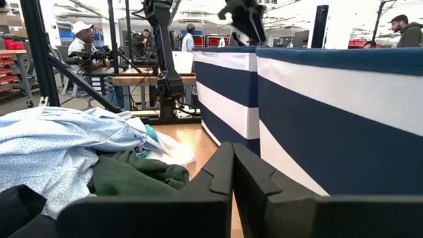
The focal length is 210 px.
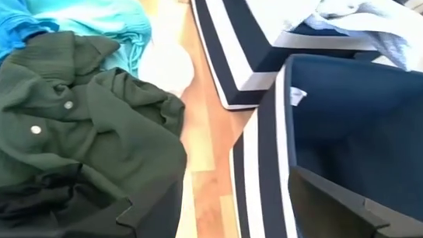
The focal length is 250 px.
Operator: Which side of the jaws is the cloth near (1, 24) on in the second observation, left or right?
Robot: left
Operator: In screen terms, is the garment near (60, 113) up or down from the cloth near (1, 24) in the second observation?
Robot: down
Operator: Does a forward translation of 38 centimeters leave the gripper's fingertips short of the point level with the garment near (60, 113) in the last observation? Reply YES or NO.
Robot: NO.
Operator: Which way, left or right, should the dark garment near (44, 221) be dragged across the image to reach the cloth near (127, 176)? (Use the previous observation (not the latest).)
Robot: right
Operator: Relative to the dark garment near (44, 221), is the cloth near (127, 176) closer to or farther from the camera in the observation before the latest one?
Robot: farther
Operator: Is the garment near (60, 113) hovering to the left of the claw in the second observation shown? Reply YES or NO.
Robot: YES.
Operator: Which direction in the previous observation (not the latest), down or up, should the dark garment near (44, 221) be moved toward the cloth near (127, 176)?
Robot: up
